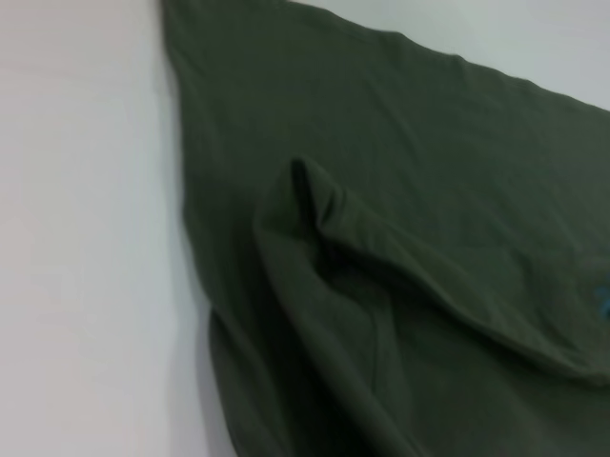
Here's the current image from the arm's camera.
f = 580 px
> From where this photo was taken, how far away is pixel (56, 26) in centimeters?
30.7
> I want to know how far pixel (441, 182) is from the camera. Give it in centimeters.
37.0
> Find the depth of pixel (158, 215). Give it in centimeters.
25.4
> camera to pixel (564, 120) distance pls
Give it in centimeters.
52.1
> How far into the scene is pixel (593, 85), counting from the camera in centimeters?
62.1
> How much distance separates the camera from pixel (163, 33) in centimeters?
34.5
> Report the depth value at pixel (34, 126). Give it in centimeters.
25.7
